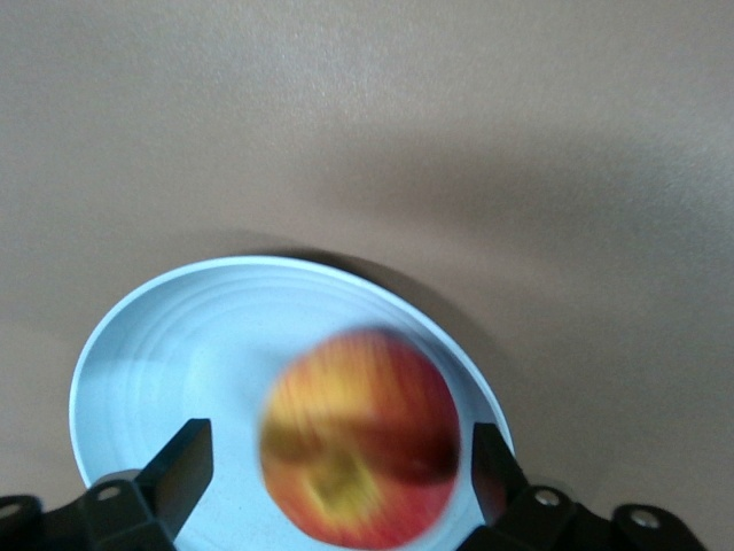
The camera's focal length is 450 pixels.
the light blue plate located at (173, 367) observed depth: 21 centimeters
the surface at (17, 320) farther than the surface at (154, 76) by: 5 centimeters
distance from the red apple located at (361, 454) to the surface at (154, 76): 16 centimeters
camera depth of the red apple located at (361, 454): 14 centimeters
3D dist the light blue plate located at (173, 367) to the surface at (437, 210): 14 centimeters
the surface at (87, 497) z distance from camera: 10 centimeters
